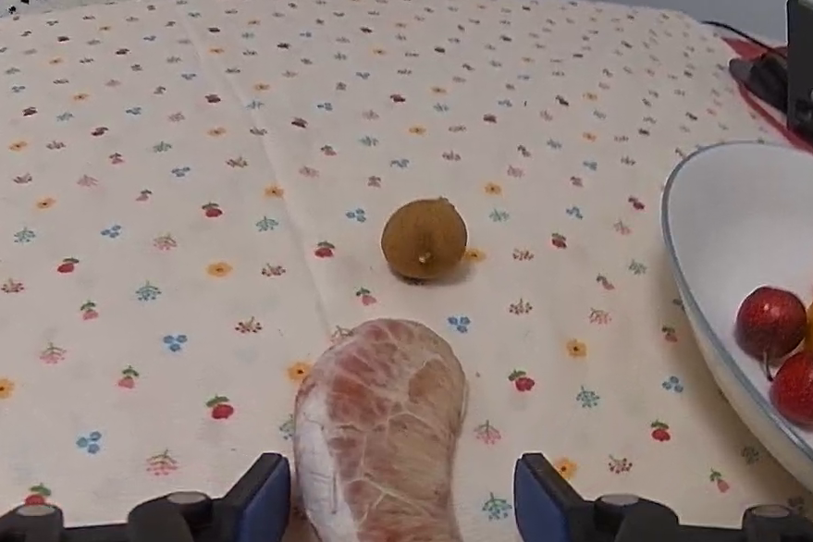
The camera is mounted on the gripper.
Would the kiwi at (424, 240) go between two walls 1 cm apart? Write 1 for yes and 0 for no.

0

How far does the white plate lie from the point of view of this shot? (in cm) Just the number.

26.3

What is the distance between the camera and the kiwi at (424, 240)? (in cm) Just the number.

22.0

